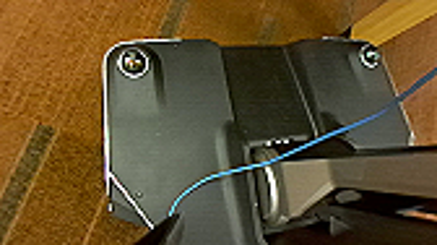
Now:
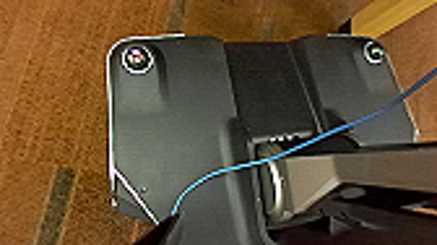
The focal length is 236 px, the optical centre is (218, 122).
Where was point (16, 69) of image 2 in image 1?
[16, 23]
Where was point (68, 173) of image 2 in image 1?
[47, 131]
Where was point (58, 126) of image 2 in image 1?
[46, 84]
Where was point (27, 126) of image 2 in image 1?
[16, 79]
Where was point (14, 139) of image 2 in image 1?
[1, 89]
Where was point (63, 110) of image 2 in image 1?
[54, 70]
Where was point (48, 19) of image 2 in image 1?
out of view
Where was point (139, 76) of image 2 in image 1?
moved
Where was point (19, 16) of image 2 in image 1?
out of view
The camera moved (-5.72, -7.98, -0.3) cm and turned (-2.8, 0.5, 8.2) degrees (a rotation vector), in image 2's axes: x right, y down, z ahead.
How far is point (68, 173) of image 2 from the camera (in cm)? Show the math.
In image 1: (47, 131)
Lens distortion: small
Corrected for the turn = (47, 131) rotated by (2.8, -0.5, -8.2) degrees = (47, 144)
Parallax in y = 144 - 173 = -29 px
Pixels from centre = 144 - 122 = 22 px
Depth = (focal length * move down - pixels from centre * move ahead) / parallax = (236 * (-7.98) - 22 * (-0.3)) / (-29) = (-1883.28 - (-6.6)) / (-29) = -1876.68 / (-29) = 64.7 cm
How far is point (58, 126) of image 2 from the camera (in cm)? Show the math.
In image 1: (46, 84)
Lens distortion: small
Corrected for the turn = (46, 84) rotated by (2.8, -0.5, -8.2) degrees = (37, 97)
Parallax in y = 97 - 126 = -29 px
Pixels from centre = 97 - 122 = -25 px
Depth = (focal length * move down - pixels from centre * move ahead) / parallax = (236 * (-7.98) - (-25) * (-0.3)) / (-29) = (-1883.28 - 7.5) / (-29) = -1890.78 / (-29) = 65.2 cm
